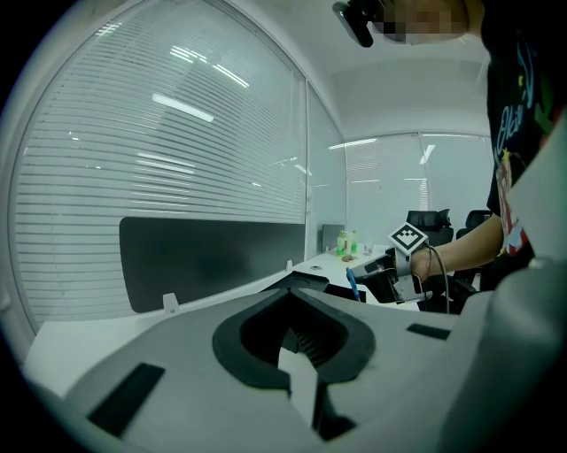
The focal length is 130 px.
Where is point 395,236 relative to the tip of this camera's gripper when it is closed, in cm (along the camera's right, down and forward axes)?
(22.7, -2.5, 12.9)

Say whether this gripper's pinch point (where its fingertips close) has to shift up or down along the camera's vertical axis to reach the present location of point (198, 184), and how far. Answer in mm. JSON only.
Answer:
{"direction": "up", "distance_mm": 174}

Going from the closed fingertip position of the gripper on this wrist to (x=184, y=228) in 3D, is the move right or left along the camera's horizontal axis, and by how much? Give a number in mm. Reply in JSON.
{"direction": "left", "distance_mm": 275}

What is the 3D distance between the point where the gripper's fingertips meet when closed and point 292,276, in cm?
35.7

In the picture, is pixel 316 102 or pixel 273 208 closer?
pixel 273 208

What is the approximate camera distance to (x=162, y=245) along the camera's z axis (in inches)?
10.14

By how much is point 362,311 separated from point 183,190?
45.2cm

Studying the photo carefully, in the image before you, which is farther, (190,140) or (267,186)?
(267,186)

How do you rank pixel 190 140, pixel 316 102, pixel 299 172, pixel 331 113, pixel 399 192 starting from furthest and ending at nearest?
pixel 399 192 > pixel 331 113 > pixel 316 102 > pixel 299 172 > pixel 190 140

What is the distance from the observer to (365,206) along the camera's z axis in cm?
177.8

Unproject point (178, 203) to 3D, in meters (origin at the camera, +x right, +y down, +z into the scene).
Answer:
(-0.302, -0.058, 0.314)

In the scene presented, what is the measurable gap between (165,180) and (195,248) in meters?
0.21

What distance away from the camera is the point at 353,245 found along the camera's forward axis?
1.11m

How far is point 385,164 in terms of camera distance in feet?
5.22

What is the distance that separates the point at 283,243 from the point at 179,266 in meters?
0.45

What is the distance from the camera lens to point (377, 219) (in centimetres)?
167.7

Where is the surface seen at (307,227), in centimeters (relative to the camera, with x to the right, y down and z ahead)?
(14.9, 2.8, 90.2)

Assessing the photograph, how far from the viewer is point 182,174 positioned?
31.5cm

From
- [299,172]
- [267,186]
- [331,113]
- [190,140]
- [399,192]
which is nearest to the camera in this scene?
[190,140]

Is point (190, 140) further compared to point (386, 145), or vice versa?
point (386, 145)

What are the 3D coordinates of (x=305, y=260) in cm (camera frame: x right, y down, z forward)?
(12.9, 24.8, 87.2)

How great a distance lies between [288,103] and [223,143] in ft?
2.09

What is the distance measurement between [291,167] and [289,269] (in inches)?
22.55

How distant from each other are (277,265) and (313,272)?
0.654 ft

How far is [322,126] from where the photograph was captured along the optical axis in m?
1.14

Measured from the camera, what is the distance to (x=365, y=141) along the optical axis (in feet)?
5.70

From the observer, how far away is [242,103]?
0.45m
